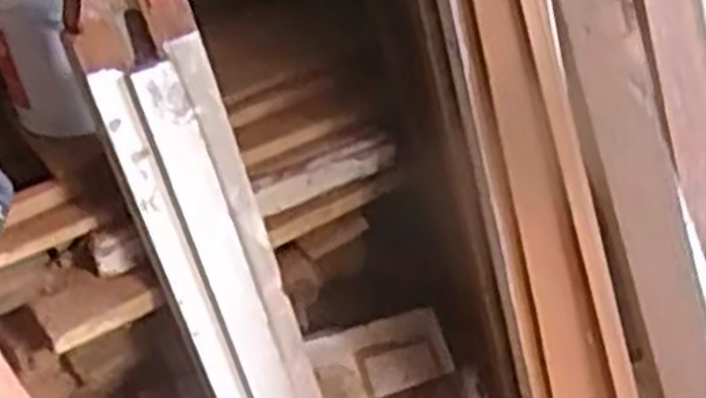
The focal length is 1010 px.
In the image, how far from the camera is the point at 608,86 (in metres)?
1.49

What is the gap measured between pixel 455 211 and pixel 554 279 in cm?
18.9

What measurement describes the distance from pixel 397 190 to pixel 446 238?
0.370 feet

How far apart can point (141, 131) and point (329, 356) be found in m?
0.61

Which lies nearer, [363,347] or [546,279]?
[546,279]

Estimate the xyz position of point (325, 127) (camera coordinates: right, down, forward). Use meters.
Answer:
(-0.041, -0.110, 1.572)

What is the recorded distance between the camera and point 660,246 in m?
1.64

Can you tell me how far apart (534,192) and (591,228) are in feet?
0.35

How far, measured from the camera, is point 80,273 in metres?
1.45

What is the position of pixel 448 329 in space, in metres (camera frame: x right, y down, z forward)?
(0.161, 0.219, 1.687)

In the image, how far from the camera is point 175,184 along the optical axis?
4.355 ft

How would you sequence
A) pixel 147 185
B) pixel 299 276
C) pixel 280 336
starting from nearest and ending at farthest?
pixel 147 185 < pixel 280 336 < pixel 299 276

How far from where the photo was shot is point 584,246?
1.54m

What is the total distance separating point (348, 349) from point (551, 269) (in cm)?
39.6

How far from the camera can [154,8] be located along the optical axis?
48.98 inches

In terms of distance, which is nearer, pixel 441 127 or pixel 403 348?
pixel 441 127

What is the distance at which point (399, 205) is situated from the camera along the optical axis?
5.458 ft

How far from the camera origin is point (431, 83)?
4.903ft

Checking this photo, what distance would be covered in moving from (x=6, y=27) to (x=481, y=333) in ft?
2.73

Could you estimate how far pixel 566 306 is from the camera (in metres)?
1.56

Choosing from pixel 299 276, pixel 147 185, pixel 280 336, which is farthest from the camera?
pixel 299 276

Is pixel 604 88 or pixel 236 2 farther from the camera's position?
pixel 236 2

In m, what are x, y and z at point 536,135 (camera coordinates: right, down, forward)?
(0.275, -0.096, 1.490)
